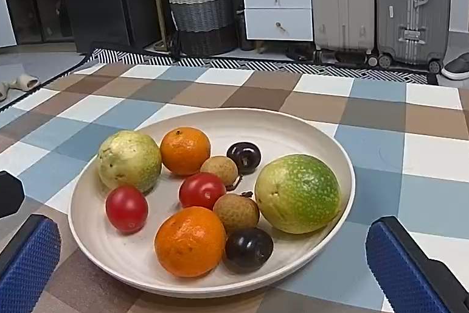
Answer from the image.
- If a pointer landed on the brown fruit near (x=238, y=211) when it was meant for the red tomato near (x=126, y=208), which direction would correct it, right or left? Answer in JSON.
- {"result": "left"}
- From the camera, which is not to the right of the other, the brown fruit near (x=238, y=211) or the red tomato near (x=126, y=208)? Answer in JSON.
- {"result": "the red tomato"}
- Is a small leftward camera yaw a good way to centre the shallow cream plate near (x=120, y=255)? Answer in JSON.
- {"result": "yes"}
